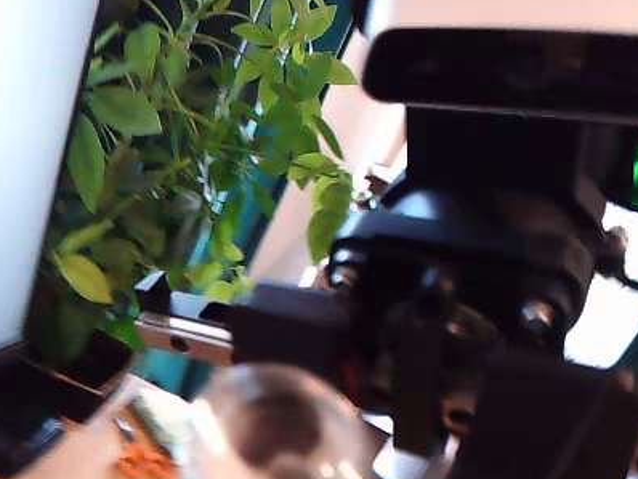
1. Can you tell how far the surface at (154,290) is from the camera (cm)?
I'd estimate 22.0 cm.
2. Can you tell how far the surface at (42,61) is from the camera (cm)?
I'd estimate 45.4 cm.
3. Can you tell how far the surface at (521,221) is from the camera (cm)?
I'd estimate 19.8 cm.
